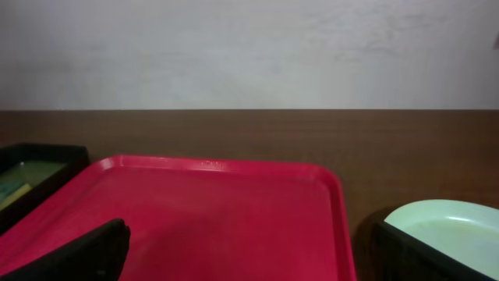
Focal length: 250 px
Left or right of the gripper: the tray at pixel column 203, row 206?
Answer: Left
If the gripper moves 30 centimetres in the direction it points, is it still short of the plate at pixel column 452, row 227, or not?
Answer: No
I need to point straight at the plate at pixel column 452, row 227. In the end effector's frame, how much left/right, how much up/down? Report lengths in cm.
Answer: Right: 22.5 centimetres, down: 13.1 centimetres
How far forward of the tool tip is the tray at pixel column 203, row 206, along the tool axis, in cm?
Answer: Around 20.8 centimetres
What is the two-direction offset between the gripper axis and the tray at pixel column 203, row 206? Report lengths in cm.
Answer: Left: 6.2 centimetres, down: 15.9 centimetres
